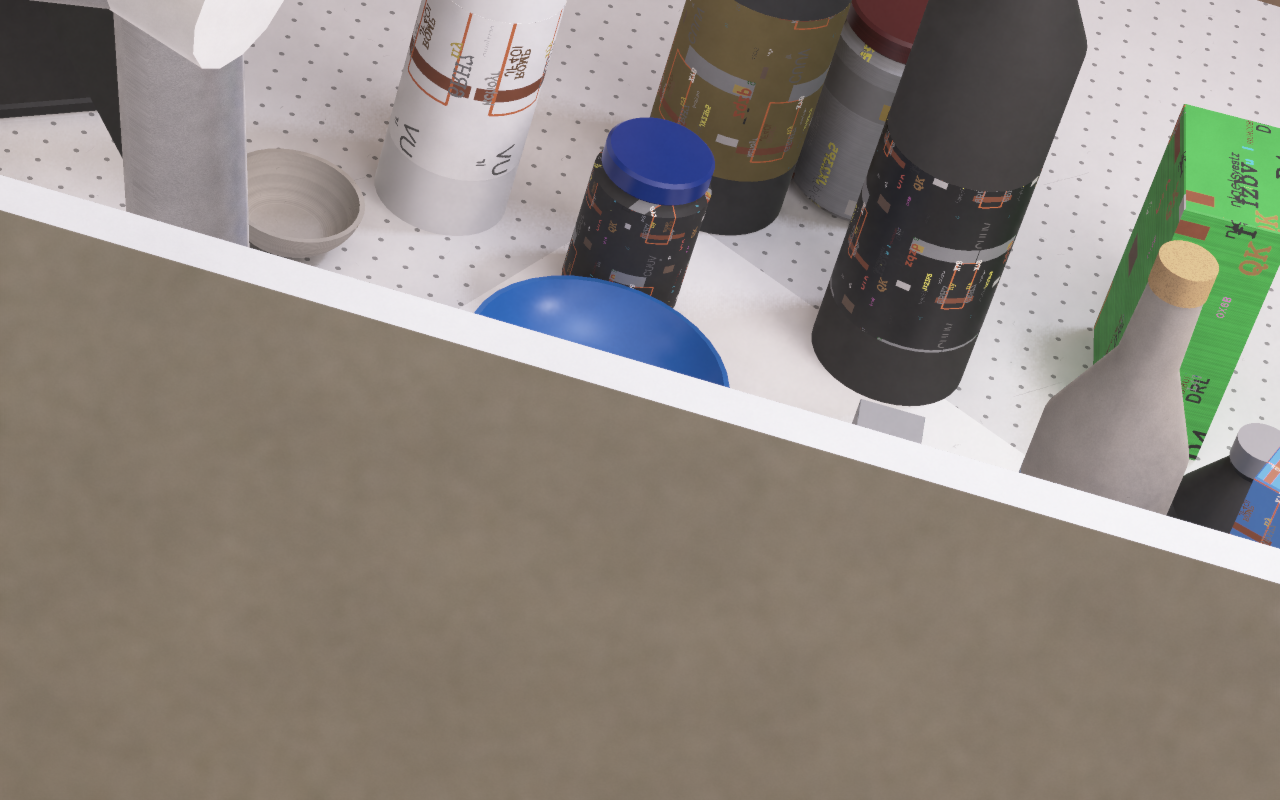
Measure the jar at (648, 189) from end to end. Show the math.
Physical size: about 9.3 cm
Opposite edges: (620, 283), (670, 121)
Apparent size = sqrt((670 - 620)^2 + (283 - 121)^2) = 170 px
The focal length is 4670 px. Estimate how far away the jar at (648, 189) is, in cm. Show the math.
Depth = focal length * physical size / apparent size = 4670 * 9.3 / 170 = 255.5 cm
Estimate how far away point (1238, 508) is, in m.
2.37
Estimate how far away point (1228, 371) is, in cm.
256.8
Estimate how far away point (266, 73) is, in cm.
266.9
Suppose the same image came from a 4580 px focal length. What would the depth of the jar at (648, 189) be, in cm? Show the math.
Depth = focal length * physical size / apparent size = 4580 * 9.3 / 170 = 250.6 cm
